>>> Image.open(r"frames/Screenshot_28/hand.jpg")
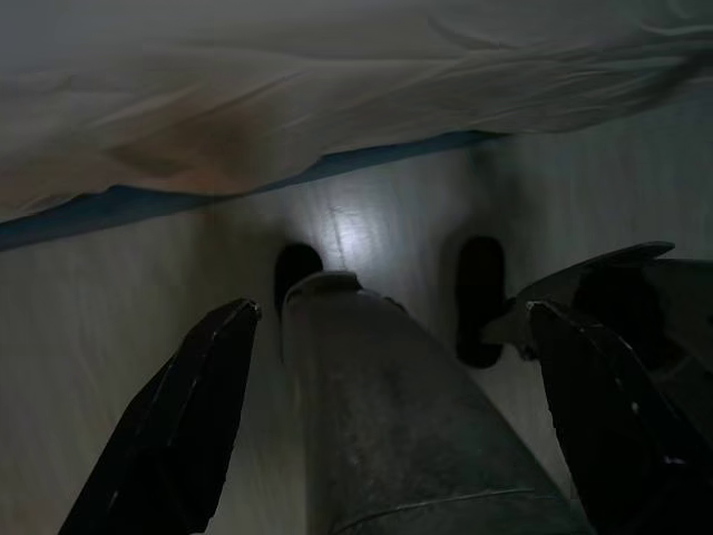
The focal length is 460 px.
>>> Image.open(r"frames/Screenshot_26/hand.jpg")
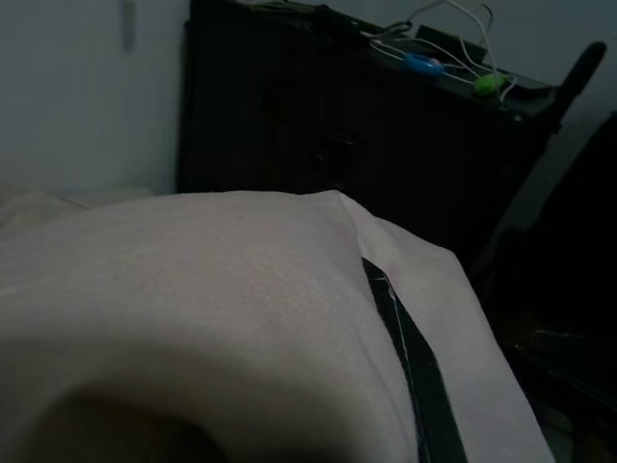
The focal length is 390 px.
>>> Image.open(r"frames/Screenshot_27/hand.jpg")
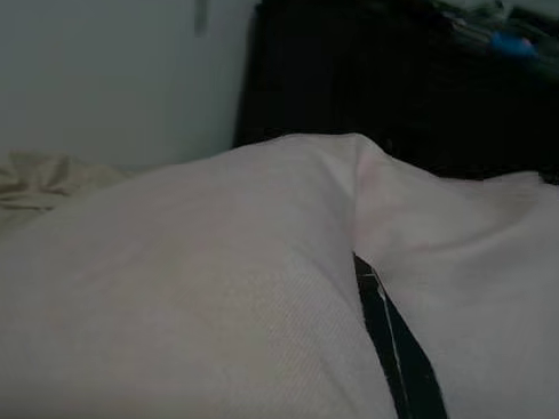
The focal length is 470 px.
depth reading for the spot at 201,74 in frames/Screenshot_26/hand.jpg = 86.0 centimetres
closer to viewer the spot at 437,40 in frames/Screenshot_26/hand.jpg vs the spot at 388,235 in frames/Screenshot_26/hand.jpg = the spot at 388,235 in frames/Screenshot_26/hand.jpg
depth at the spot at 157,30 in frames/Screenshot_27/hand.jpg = 86.2 centimetres
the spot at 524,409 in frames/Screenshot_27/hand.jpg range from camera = 8.1 centimetres
